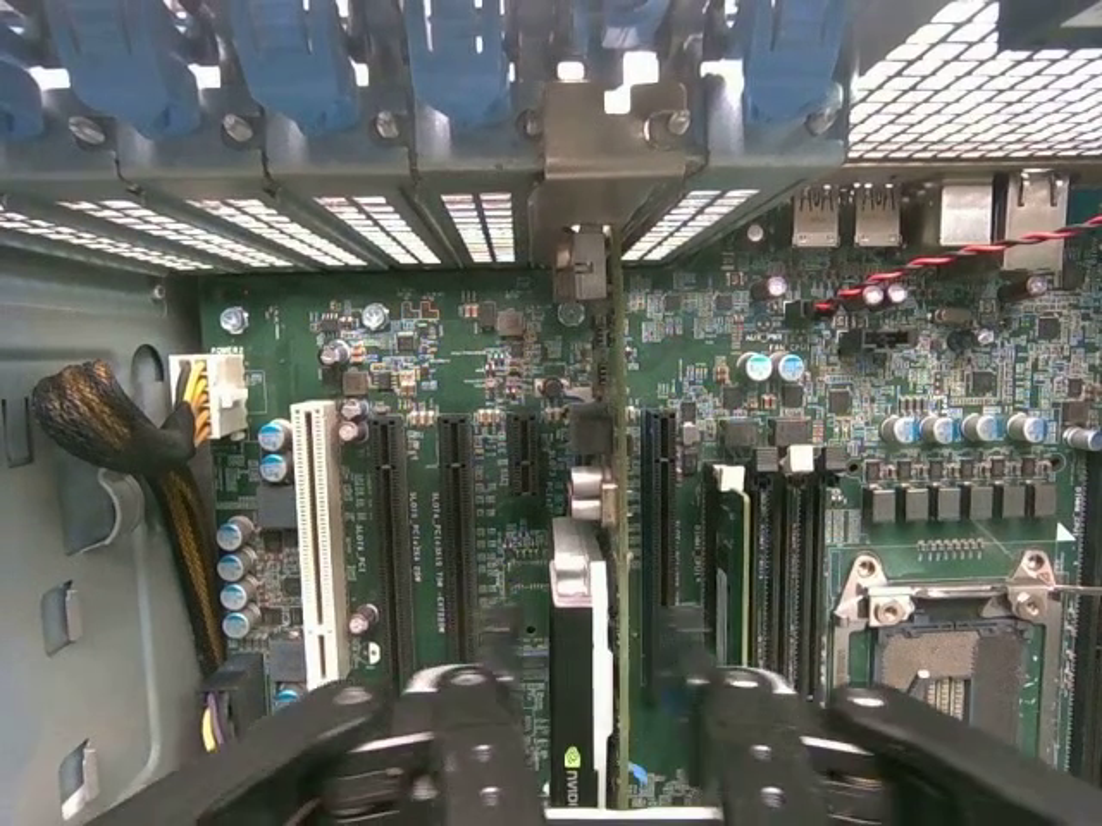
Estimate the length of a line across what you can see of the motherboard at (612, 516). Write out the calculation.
Physical size ≈ 27.1 cm
Edges: (222, 550), (1083, 475)
Size in pixels = sqrt((1083 - 222)^2 + (550 - 475)^2) = 864 px
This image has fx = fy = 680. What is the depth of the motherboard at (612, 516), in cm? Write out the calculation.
Depth = focal length * physical size / size in pixels = 680 * 27.1 / 864 = 21.3 cm
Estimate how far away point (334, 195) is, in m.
0.11
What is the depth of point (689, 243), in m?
0.17
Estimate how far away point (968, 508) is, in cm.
20.9
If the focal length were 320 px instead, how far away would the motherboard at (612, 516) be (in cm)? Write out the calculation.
Depth = focal length * physical size / size in pixels = 320 * 27.1 / 864 = 10.0 cm
